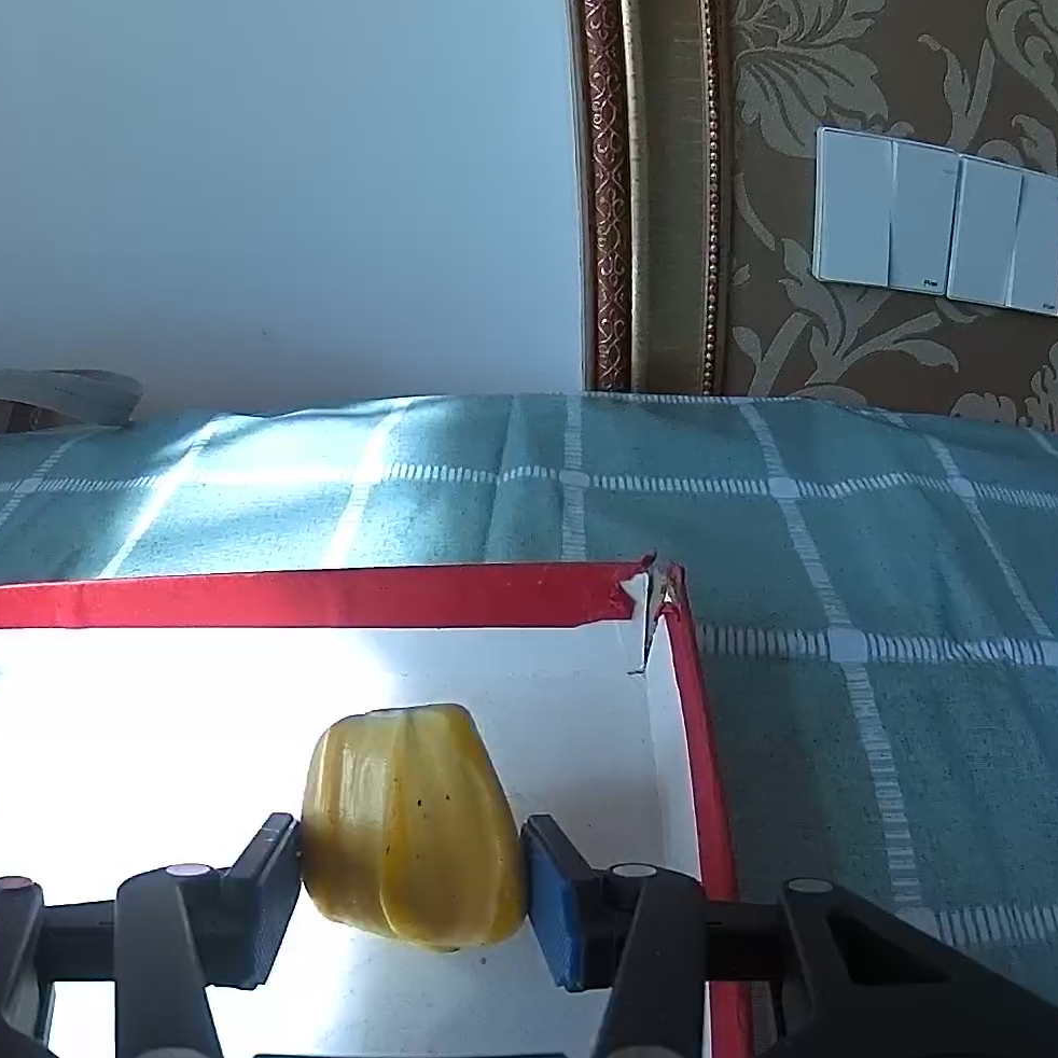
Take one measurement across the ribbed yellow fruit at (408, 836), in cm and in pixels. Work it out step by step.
True size ≈ 4.1 cm
Edge pixels: (394, 708), (421, 948)
Apparent size = √((421 - 394)² + (948 - 708)²) = 242 px
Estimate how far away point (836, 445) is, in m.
0.329
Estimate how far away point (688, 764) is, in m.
0.173
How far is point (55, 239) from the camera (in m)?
0.506
